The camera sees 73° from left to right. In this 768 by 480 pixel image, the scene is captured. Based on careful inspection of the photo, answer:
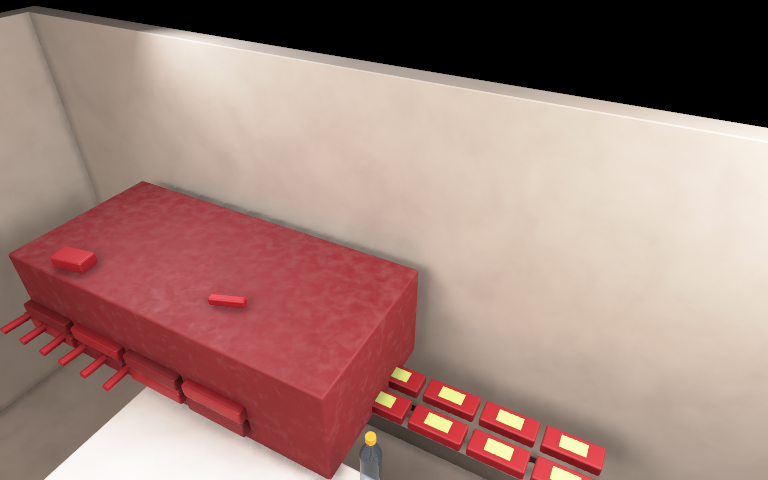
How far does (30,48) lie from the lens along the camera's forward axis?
8.051ft

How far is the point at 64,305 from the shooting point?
2.017 m

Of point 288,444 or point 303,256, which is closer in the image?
point 288,444

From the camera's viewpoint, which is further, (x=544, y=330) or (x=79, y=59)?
(x=79, y=59)

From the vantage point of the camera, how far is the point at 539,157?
1608 millimetres

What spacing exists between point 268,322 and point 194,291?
326mm

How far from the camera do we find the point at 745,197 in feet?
4.578

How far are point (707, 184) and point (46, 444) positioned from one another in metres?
3.117

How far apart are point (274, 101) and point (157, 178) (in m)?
0.967

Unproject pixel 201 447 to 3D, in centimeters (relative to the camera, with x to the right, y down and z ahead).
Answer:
(-63.7, 72.5, 182.8)

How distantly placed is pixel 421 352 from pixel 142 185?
4.955 ft

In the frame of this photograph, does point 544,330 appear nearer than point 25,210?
Yes

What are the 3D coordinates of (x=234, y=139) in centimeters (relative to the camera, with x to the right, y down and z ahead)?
(-62.9, -42.3, 220.1)

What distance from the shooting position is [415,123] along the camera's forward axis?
1751 millimetres

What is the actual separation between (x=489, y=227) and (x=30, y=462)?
2.520 meters

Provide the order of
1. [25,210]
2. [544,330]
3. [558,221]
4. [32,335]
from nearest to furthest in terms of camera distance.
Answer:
1. [558,221]
2. [544,330]
3. [32,335]
4. [25,210]

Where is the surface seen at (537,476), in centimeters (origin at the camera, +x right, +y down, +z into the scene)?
(49.2, 75.8, 167.8)

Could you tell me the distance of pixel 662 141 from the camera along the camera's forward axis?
142.0cm

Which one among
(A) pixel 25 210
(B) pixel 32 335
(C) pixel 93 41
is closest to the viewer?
(B) pixel 32 335

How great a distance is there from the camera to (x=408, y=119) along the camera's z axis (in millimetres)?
1756

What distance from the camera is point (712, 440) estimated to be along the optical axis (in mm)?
1855

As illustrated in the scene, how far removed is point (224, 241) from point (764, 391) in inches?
76.95

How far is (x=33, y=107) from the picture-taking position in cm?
253.9
